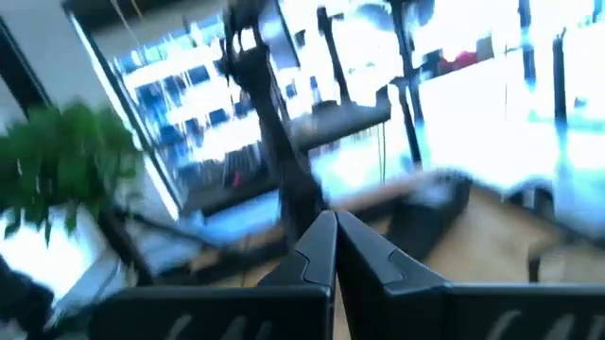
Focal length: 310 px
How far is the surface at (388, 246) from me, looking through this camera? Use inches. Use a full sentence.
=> Looking through the camera, the surface at (388, 246) is about 3.0 in away.
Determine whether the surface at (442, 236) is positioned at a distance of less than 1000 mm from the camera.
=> Yes.
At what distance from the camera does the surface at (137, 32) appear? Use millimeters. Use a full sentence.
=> Along the camera's viewing axis, the surface at (137, 32) is 2975 mm out.
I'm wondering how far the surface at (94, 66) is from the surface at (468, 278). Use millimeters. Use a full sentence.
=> Measured in 3D, the distance from the surface at (468, 278) to the surface at (94, 66) is 3473 mm.
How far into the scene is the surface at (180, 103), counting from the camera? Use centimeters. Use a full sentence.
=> The z-distance from the camera to the surface at (180, 103) is 324.9 cm.
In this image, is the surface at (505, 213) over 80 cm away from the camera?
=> No.
